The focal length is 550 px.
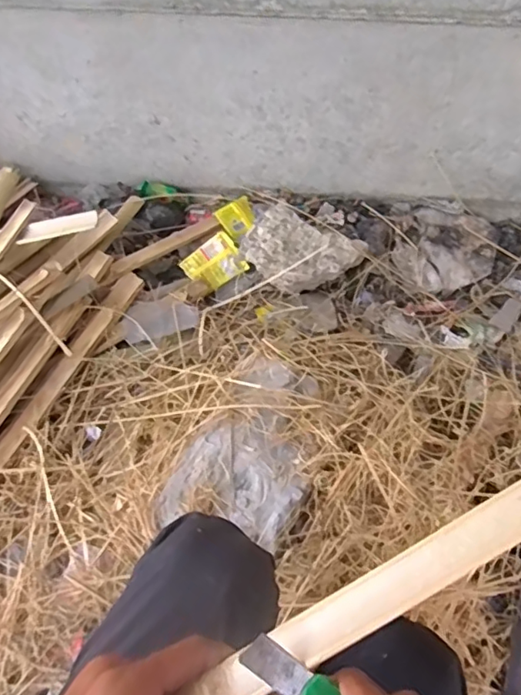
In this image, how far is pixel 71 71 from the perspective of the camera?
1.045m

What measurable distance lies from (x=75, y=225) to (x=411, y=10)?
707 millimetres

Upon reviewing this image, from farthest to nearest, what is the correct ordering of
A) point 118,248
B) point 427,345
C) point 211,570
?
1. point 118,248
2. point 427,345
3. point 211,570

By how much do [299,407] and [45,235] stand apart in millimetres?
578

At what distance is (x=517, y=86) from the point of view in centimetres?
99.7

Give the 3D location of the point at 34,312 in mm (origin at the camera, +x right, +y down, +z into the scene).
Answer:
(-394, -63, 974)

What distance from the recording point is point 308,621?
300 mm

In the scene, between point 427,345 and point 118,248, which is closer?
point 427,345

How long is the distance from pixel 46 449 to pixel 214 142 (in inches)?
26.72

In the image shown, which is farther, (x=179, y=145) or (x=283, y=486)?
(x=179, y=145)

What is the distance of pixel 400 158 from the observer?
114.9cm

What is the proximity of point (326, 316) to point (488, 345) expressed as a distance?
12.31 inches

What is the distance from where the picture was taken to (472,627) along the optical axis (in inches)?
29.60

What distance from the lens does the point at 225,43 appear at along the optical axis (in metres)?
0.968

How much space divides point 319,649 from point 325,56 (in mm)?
970

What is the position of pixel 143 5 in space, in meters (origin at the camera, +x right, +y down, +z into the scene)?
(-0.201, -0.589, 0.936)

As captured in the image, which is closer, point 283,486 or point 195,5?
point 283,486

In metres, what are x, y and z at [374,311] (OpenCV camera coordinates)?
(0.231, -0.074, 1.115)

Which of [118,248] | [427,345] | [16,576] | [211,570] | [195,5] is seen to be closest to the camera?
[211,570]

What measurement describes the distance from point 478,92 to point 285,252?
0.469 metres

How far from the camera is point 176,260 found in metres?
1.202

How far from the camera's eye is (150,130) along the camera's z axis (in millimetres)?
1131

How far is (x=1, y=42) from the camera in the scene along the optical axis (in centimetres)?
99.6
